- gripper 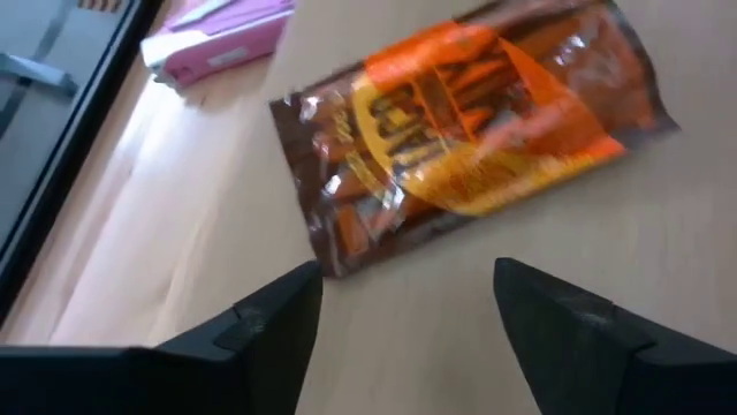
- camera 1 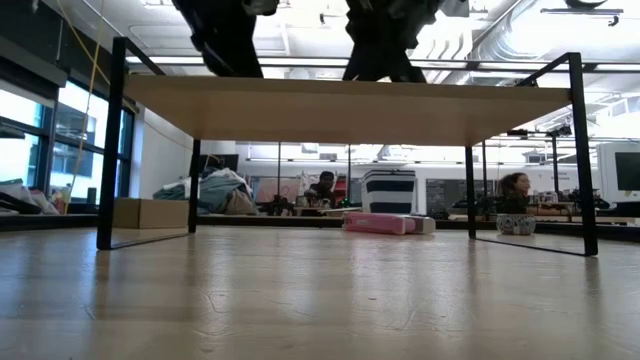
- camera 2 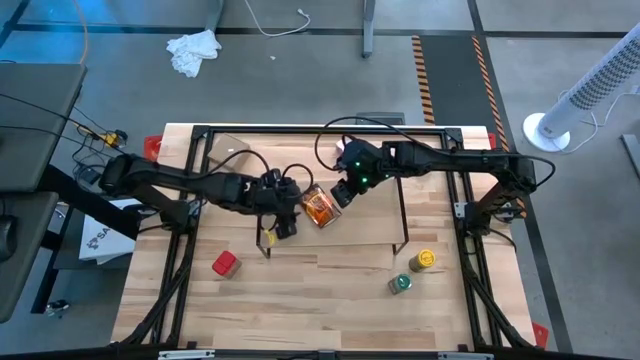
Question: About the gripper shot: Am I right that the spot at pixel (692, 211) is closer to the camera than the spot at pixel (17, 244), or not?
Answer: yes

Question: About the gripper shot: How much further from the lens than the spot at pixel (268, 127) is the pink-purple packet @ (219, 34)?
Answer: 17.0 centimetres

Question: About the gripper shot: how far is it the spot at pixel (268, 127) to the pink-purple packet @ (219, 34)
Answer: 22.8 centimetres

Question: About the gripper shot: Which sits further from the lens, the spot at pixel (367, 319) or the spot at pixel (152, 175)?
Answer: the spot at pixel (152, 175)

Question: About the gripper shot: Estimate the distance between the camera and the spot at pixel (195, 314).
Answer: 14.0 centimetres

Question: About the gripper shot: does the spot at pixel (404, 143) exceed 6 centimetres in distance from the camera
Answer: yes

